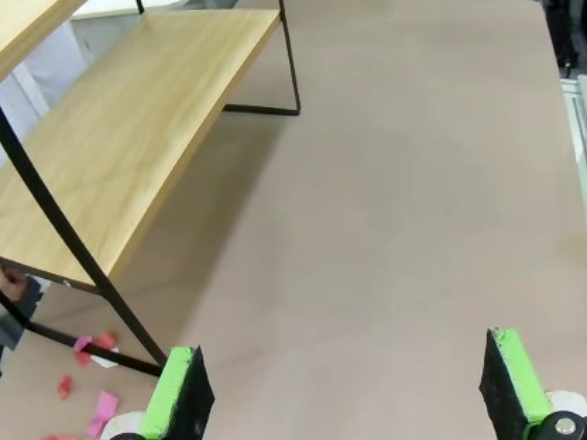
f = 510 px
Comparing how far the point at (330, 109) and the point at (402, 298) are from the camera, the farther is the point at (330, 109).
Relative to the camera, the point at (225, 59) sits at a depth of 20.9 inches.
The depth of the point at (91, 30) exceeds that of the point at (23, 171) by 37.1 inches.
In this photo, of the point at (567, 11) and the point at (582, 425), the more distant one is the point at (567, 11).
A string stretched from the point at (402, 298) to the point at (225, 59) would measure 12.2 inches.
